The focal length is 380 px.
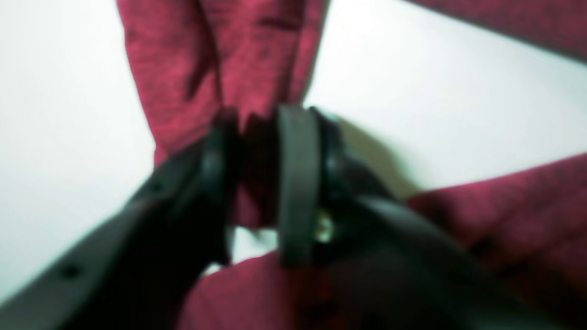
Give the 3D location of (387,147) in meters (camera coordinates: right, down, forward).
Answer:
(0.026, -0.005, 0.109)

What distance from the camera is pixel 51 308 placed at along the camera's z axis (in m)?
0.05

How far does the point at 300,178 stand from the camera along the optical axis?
0.09 metres

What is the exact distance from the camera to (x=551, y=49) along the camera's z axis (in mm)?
89

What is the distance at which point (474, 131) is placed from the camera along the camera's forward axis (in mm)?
99

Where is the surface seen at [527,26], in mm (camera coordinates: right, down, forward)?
(52, -31, 88)

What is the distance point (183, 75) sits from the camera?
0.12m

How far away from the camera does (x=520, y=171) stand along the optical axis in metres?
0.10

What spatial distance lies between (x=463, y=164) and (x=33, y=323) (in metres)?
0.10

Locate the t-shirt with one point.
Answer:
(231, 3)

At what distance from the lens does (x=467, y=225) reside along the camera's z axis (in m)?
0.10

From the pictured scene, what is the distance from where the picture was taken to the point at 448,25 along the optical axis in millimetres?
96
